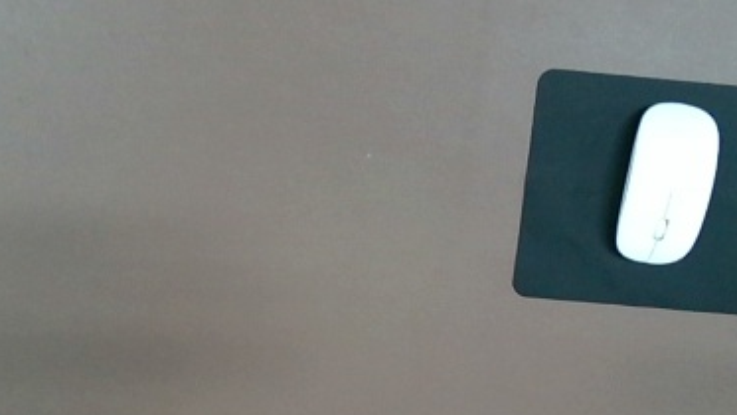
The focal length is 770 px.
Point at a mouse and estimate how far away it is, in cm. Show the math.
Position in the image: (668, 184)
Opposite edges: (651, 263), (687, 105)
Size in pixels = sqrt((687 - 651)^2 + (263 - 105)^2) = 162 px
Physical size: about 11.1 cm
Distance from the camera = focal length * physical size / size in pixels = 770 * 11.1 / 162 = 52.8 cm
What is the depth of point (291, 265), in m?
0.559
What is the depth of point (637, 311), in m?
0.563
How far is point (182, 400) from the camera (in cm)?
58.1
